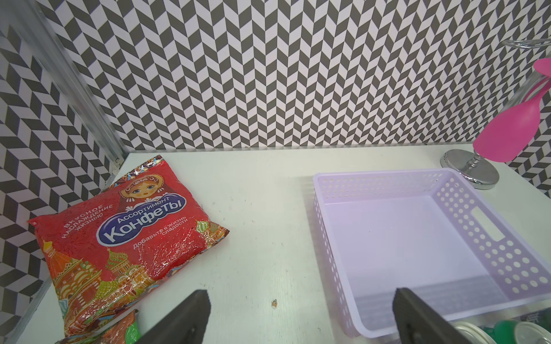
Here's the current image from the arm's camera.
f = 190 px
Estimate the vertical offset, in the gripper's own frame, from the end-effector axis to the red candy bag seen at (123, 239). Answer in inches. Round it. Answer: 5 inches down
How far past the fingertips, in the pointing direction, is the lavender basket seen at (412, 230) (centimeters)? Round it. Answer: 27 centimeters
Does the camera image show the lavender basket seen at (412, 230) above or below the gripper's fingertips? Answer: above
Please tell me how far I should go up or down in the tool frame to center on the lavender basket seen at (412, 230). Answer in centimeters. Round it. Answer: 18 centimeters down
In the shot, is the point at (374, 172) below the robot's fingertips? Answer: no
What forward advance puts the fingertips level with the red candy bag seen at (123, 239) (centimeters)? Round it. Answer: 17 centimeters
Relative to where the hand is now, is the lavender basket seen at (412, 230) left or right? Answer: right
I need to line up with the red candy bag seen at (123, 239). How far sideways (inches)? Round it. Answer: 11 inches left
